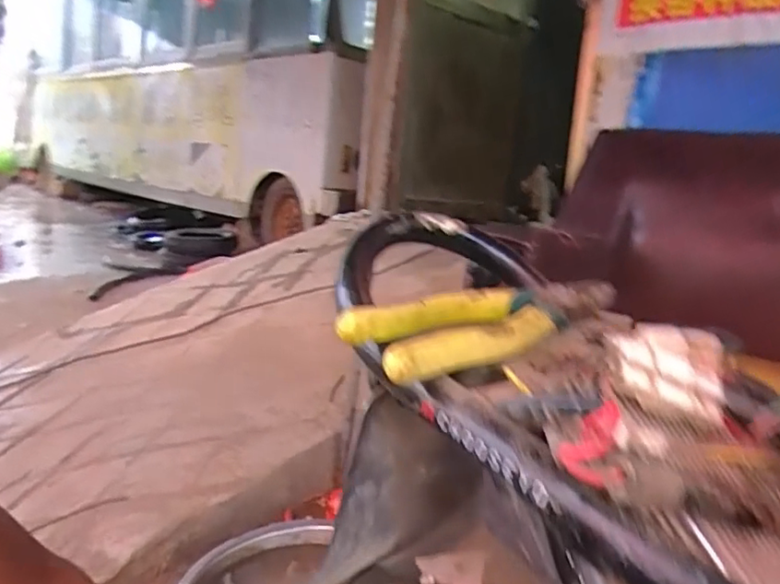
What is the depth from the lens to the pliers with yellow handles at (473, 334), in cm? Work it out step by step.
Edge pixels: (340, 339), (614, 296)
True size parallel to the image plane: about 14.7 cm
Size in the image = sqrt((614 - 340)^2 + (339 - 296)^2) = 277 px
Focal length: about 600 px
Depth = focal length * true size / size in the image = 600 * 14.7 / 277 = 31.8 cm
